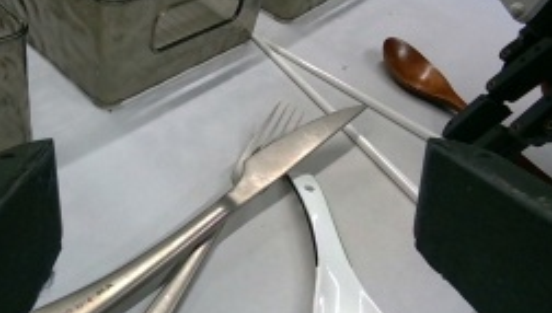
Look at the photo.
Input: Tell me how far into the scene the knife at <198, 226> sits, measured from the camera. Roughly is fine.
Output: I'd say 9 in.
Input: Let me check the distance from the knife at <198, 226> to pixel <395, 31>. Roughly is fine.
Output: Roughly 12 in.
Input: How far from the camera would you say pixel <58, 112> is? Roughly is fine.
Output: 11 in from the camera.
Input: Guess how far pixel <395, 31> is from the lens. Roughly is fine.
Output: It's roughly 18 in from the lens.
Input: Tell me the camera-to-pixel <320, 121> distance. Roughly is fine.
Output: I'd say 12 in.
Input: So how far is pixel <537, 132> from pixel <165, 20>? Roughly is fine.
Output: The distance is about 9 in.
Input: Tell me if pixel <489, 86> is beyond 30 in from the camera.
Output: no
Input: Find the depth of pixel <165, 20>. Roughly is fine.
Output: Around 12 in.
